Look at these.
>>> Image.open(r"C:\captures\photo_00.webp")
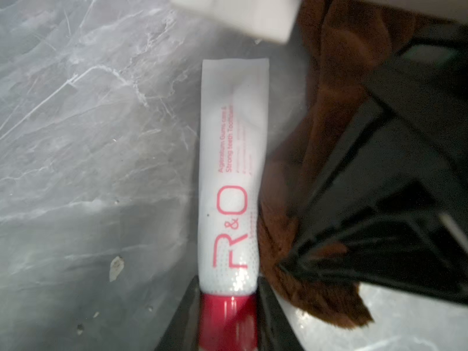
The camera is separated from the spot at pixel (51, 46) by 164 mm.
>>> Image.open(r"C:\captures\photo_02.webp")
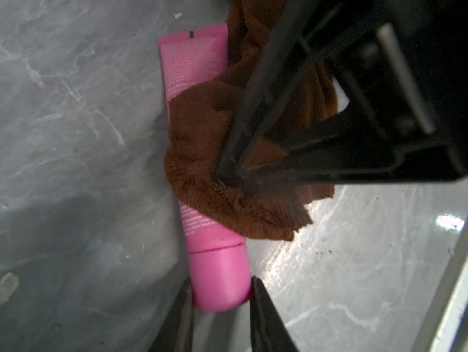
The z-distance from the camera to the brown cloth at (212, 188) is 94 mm.
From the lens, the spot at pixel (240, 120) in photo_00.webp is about 116 mm away.
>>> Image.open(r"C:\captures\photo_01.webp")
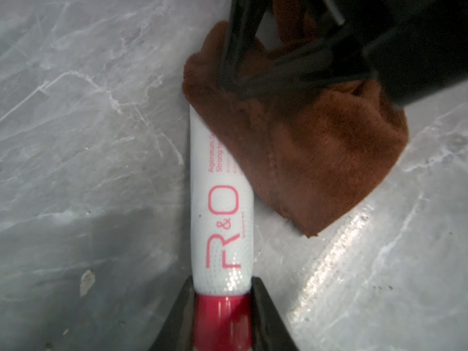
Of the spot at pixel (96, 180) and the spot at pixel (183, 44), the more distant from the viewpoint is the spot at pixel (183, 44).
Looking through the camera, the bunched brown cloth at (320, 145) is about 108 mm away.
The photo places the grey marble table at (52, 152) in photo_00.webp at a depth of 141 mm.
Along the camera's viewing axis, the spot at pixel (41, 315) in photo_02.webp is 94 mm out.
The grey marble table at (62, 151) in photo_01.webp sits 133 mm from the camera.
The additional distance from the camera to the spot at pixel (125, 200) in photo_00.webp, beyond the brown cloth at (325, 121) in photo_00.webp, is 21 mm.
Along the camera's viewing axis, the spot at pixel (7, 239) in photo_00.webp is 129 mm out.
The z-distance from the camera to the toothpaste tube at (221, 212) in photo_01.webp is 96 mm.
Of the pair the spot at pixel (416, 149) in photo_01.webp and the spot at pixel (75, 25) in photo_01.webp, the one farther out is the spot at pixel (75, 25) in photo_01.webp.
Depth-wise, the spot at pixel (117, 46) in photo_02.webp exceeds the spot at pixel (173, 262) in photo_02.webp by 21 mm.
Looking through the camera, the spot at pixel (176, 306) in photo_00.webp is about 113 mm away.
